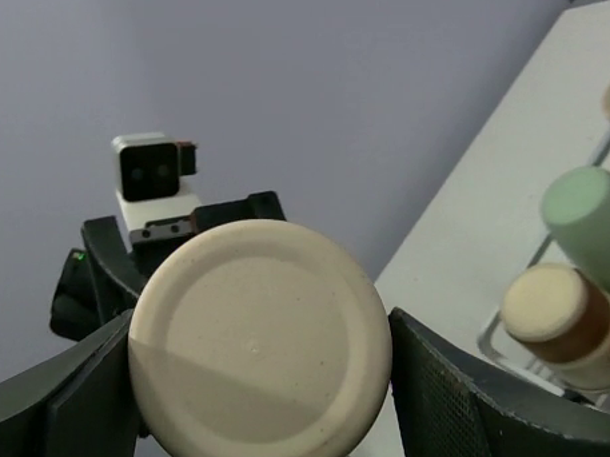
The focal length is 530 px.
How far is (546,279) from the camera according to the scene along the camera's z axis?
0.394 meters

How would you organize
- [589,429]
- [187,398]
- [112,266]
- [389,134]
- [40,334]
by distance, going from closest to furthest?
[589,429] < [187,398] < [112,266] < [40,334] < [389,134]

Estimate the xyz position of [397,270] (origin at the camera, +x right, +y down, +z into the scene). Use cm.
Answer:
(13.6, 6.3, 79.2)

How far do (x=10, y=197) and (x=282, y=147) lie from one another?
37.7 cm

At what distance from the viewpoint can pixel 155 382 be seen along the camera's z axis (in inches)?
4.41

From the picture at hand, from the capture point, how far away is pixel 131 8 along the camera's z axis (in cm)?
66.8

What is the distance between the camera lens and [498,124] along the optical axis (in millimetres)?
794

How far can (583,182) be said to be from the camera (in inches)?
15.40

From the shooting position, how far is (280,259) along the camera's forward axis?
0.394 ft

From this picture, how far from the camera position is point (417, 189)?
855mm

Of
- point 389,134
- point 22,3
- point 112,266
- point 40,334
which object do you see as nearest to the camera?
point 112,266

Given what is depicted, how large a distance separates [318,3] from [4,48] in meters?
0.415

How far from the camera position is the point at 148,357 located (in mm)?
113

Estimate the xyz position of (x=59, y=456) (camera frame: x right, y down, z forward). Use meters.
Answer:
(-0.039, 0.036, 0.080)

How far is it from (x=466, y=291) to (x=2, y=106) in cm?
62.3

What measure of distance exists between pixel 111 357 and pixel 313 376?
4.3 cm

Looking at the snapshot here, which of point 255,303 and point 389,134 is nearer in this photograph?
point 255,303

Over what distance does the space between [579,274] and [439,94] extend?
0.512 metres

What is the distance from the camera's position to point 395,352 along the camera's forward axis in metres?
0.131

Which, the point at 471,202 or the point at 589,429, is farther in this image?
the point at 471,202

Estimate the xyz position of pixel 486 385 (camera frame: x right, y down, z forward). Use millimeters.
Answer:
(31, 27, 90)

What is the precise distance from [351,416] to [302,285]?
3.0 cm

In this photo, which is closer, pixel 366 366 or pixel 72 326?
pixel 366 366
